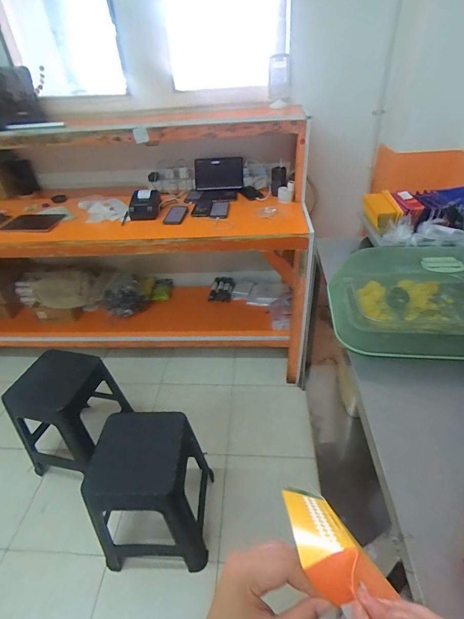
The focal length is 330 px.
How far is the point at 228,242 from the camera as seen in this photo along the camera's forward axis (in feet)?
4.38

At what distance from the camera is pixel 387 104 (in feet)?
5.04

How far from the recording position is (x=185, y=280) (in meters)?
2.29

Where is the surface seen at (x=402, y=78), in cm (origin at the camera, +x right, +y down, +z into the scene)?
(75.0, -101.8, 146.6)

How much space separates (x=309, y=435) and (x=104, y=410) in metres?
1.07

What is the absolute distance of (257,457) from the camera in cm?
140.3

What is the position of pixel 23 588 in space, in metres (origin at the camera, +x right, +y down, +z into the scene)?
(-0.725, 0.969, 1.157)

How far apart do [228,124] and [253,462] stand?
149.7 cm

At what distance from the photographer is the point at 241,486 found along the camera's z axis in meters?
1.33

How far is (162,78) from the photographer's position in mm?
1647

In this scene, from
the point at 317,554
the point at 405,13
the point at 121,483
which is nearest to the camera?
the point at 317,554

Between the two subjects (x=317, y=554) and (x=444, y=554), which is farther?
(x=444, y=554)

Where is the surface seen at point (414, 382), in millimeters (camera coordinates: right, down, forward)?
(397, 159, 724)

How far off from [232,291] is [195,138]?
0.86 m

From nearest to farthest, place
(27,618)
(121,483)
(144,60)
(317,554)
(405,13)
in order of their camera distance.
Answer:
(317,554) < (121,483) < (27,618) < (405,13) < (144,60)

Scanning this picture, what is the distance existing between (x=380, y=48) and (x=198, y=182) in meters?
0.99

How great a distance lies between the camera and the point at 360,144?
1664 millimetres

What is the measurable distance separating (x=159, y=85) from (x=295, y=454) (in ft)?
6.06

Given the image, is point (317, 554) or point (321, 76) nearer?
point (317, 554)

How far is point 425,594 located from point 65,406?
115.4 centimetres

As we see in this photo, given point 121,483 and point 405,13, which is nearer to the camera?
point 121,483

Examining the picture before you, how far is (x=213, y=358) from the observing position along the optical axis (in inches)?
74.04

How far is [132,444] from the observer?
3.326 ft
